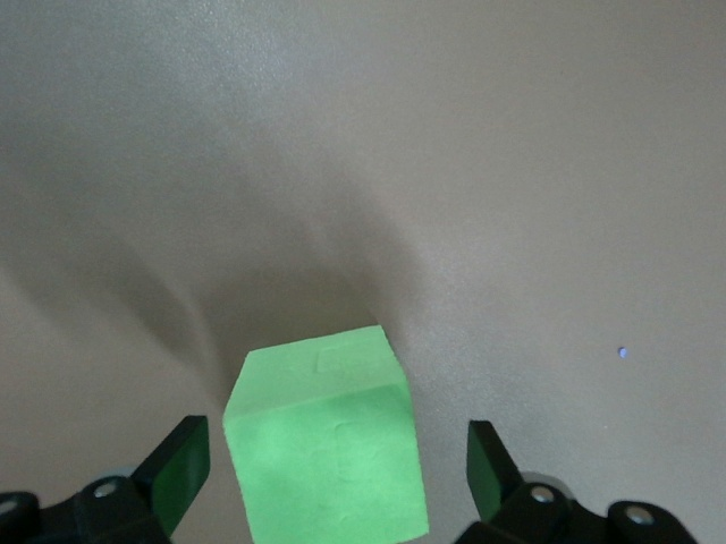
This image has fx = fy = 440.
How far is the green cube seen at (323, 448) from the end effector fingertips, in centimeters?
2.5cm
